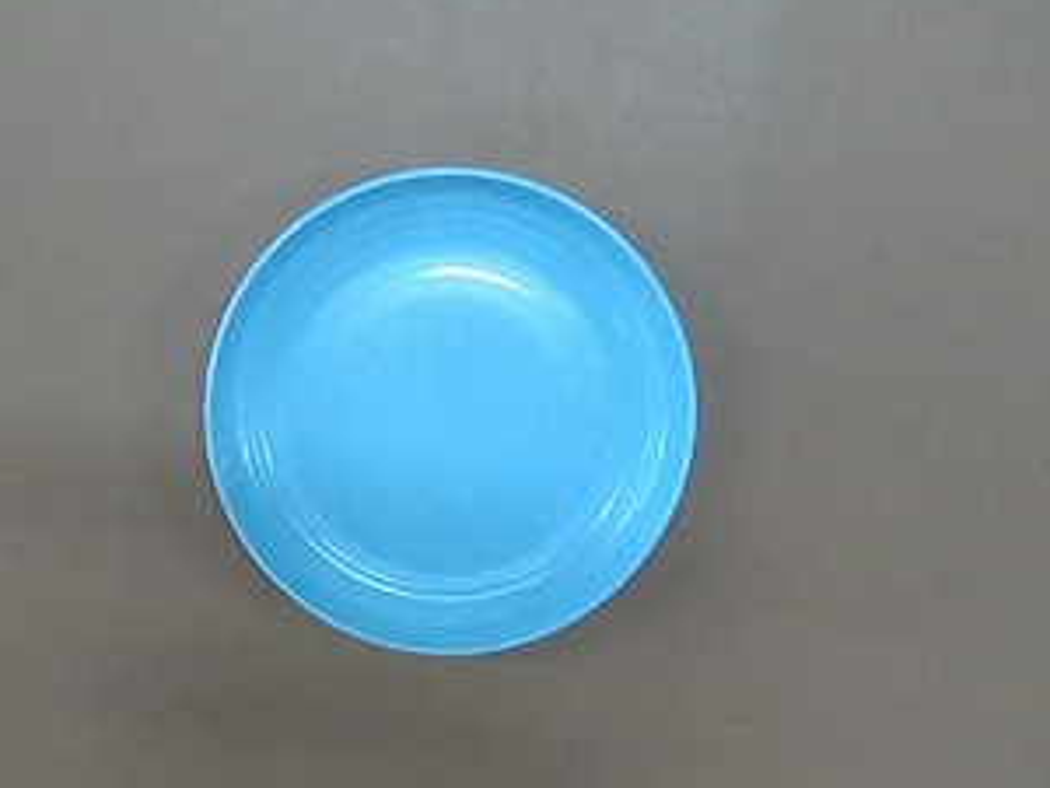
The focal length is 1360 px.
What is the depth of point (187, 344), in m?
0.564
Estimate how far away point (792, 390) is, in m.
0.564
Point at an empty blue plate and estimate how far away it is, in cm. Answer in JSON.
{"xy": [449, 411], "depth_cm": 56.1}
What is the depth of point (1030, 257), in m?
0.550
